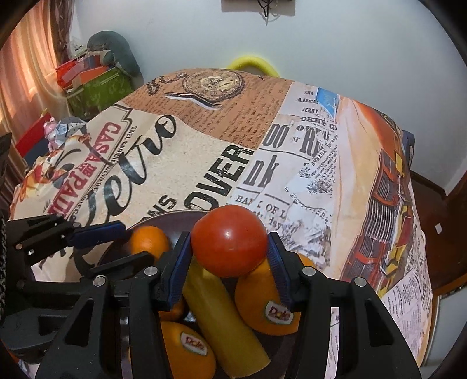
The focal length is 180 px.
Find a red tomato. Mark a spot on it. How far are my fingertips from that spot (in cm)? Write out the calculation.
Where the fingertips would meet: at (229, 242), depth ≈ 12.9 cm
Red tomato: at (229, 240), depth ≈ 9.9 cm
Ahead = object depth − fingertip depth = 9.9 − 12.9 = -3.0 cm
Right of the fingertips ≈ -0.1 cm
Down from the fingertips ≈ -1.0 cm
Distance = √(ahead² + right² + down²) = √((-3.0)² + (-0.1)² + (-1.0)²) = 3.2 cm
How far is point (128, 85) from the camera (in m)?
1.136
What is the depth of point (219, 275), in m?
0.104
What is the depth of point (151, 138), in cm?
25.3
